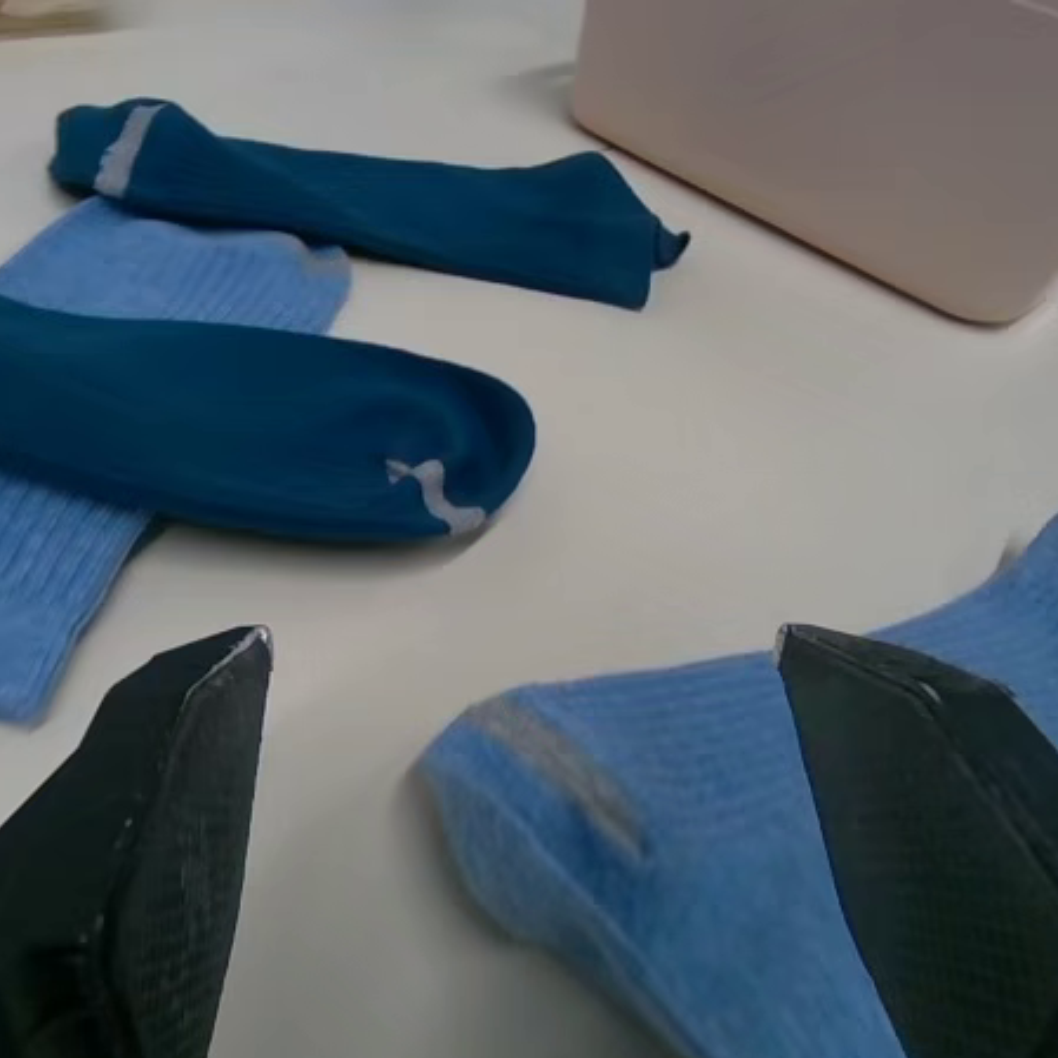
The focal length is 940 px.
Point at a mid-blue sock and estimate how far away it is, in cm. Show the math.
Location: (566, 229)
Opposite edges: (60, 124), (685, 244)
Size in pixels = √((685 − 60)² + (244 − 124)²) = 636 px
Real size ≈ 20.8 cm
Depth = focal length × real size ÷ size in pixels = 940 × 20.8 ÷ 636 = 30.7 cm
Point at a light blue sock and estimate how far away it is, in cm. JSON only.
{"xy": [627, 814], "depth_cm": 14.9}
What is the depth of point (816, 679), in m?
0.094
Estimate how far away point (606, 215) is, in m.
0.320
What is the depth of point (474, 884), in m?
0.142
